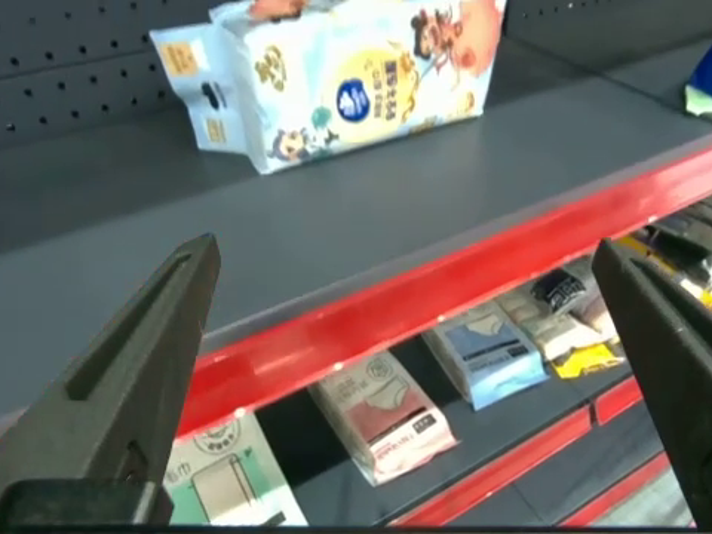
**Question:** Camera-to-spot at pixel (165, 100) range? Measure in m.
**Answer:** The depth is 0.478m.

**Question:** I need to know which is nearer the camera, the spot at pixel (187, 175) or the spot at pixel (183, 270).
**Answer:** Going with the spot at pixel (183, 270).

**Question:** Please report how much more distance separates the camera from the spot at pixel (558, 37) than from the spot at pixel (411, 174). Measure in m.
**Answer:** About 0.221m.

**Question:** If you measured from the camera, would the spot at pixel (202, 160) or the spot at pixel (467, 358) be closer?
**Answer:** The spot at pixel (202, 160) is the nearer one.

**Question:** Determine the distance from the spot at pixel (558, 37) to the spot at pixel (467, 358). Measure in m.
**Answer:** The distance is about 0.423m.

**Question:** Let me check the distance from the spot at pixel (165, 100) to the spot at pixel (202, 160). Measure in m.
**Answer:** About 0.122m apart.

